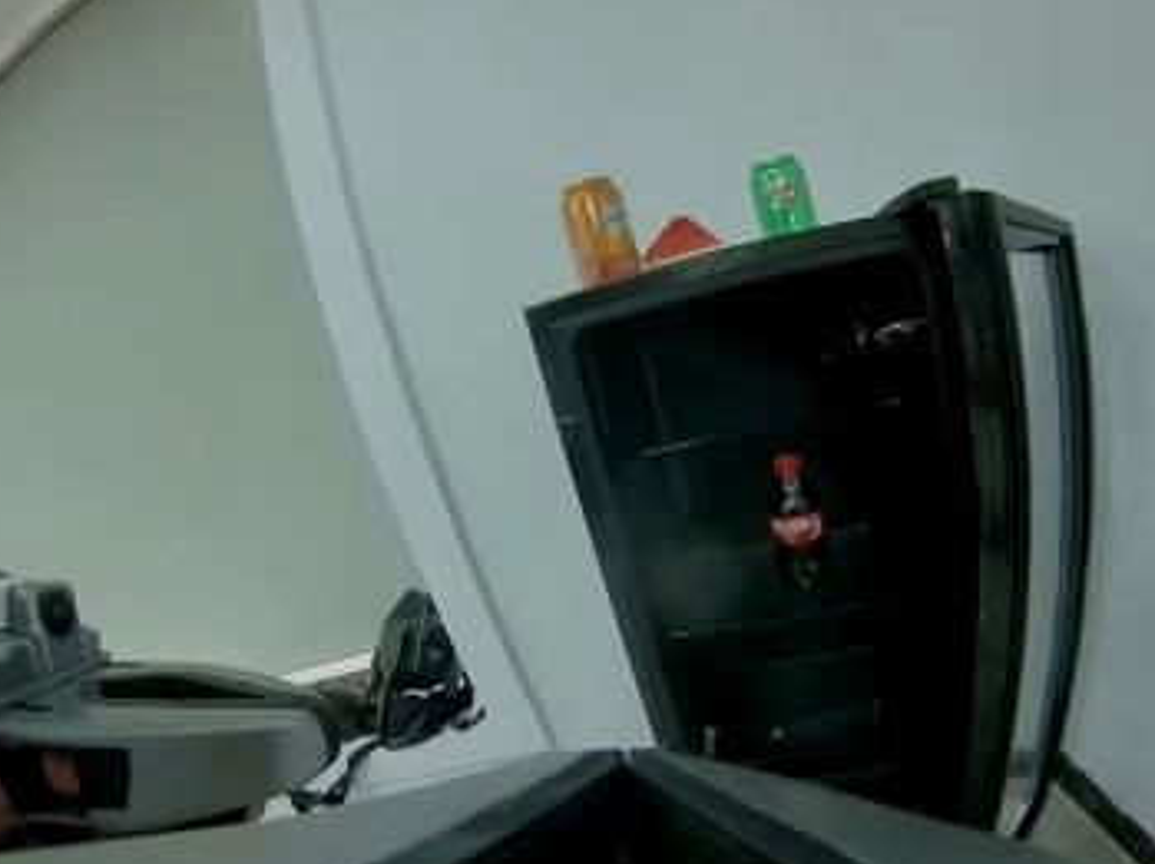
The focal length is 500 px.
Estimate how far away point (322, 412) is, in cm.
79.9
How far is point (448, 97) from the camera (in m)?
0.634
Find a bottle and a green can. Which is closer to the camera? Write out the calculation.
Bottle: pixel (792, 511), depth ≈ 55.4 cm
Green can: pixel (779, 180), depth ≈ 50.3 cm
Compare the depths: 50.3 < 55.4
Closer: green can
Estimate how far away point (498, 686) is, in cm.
93.9
